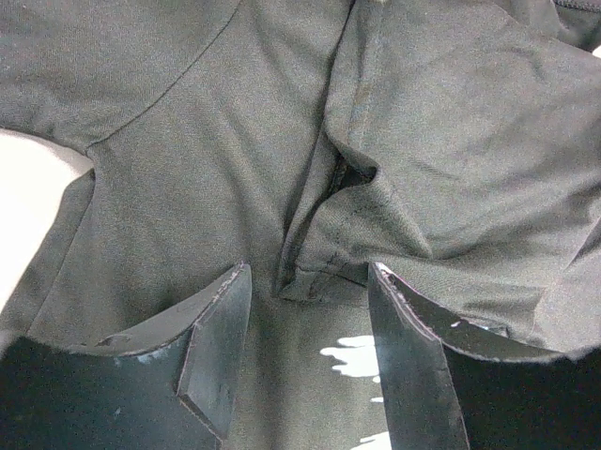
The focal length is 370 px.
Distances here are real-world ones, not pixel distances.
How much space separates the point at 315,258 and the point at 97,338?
8.7 centimetres

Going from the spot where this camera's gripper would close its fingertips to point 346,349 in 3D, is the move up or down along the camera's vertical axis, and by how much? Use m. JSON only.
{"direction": "down", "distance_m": 0.036}

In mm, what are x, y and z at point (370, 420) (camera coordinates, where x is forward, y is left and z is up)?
(169, -30, -91)

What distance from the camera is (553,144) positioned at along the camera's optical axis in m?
0.20

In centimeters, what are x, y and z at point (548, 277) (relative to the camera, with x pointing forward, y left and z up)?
(18.6, -12.5, -2.6)

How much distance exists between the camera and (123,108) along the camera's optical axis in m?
0.13

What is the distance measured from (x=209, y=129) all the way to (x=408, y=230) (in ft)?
0.30

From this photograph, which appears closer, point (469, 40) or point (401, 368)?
point (401, 368)

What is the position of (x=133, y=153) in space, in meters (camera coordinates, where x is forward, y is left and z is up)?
(0.134, 0.063, 0.027)

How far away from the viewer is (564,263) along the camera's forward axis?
0.631 feet

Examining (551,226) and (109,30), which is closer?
(109,30)

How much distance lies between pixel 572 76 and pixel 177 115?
21.5cm

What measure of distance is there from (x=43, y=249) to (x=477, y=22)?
219 millimetres

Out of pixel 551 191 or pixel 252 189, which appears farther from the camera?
pixel 551 191

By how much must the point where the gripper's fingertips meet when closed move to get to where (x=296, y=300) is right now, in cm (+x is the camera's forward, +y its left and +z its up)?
(0.6, 0.5, -1.3)

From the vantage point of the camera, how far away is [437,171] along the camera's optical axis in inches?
6.89

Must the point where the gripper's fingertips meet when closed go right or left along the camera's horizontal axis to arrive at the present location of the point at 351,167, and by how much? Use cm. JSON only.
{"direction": "right", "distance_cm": 1.9}

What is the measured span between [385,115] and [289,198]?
0.189 feet

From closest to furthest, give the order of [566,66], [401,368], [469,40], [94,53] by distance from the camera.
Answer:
[401,368], [94,53], [469,40], [566,66]

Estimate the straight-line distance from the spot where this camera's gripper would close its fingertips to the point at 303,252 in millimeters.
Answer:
9

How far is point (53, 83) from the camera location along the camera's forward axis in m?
0.13

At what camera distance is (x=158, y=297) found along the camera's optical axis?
138mm

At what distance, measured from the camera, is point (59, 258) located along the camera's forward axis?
12.8 centimetres

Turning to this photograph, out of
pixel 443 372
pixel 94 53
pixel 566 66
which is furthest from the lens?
pixel 566 66

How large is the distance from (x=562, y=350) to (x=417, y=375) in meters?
0.17

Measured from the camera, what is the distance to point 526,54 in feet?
0.64

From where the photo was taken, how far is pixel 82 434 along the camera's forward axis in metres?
0.05
